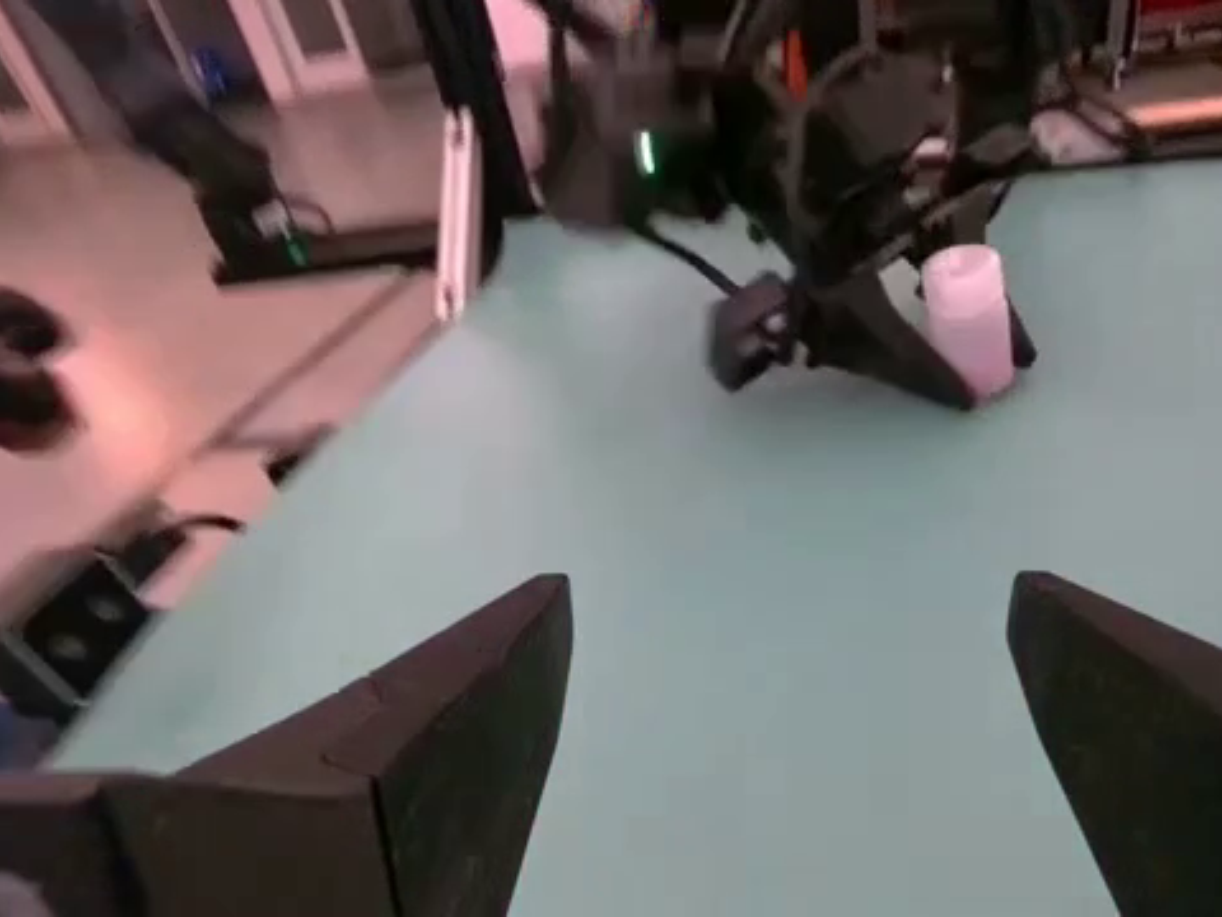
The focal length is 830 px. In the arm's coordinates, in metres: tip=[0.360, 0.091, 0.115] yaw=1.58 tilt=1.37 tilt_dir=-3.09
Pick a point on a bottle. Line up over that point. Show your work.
Bottle: pixel (966, 317)
Where the gripper would land: below the image
Offset right in the image ~ 0.082 m
Offset up in the image ~ 0.238 m
Image right, in the arm's axes = (cos(yaw), sin(yaw)) = (cos(1.58), sin(1.58)) = (-0.009, 1.000)
Image up, in the arm's axes = (-sin(yaw), cos(yaw)) = (-1.000, -0.009)
Move = offset right * image right + offset up * image up = 0.082 * (-0.009, 1.000) + 0.238 * (-1.000, -0.009) = (-0.239, 0.080) m
Goal = tip + move = (0.360, 0.091) + (-0.239, 0.080) = (0.121, 0.171) m
Distance to move = sqrt((-0.239)**2 + 0.080**2) = 0.252 m
Lined up before moving (within 0.02 m)? 0.252 >= 0.02, so no
